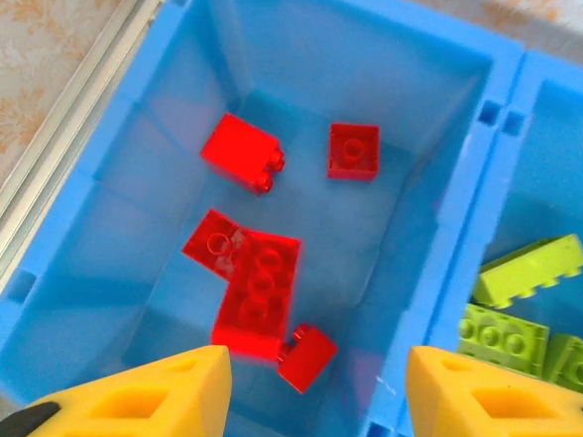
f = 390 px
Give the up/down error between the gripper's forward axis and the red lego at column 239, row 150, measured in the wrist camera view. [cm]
0.7 centimetres up
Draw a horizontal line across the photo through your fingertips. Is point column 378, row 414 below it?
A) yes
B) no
A) yes
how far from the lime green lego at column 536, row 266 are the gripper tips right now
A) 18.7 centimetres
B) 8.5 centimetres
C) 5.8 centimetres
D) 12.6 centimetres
A) 18.7 centimetres
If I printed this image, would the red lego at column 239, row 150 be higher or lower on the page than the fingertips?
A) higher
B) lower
A) higher
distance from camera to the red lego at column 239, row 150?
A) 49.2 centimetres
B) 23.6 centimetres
B) 23.6 centimetres
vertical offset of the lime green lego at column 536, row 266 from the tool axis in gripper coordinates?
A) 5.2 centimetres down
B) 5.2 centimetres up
A) 5.2 centimetres down
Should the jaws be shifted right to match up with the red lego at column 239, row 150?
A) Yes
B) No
B) No
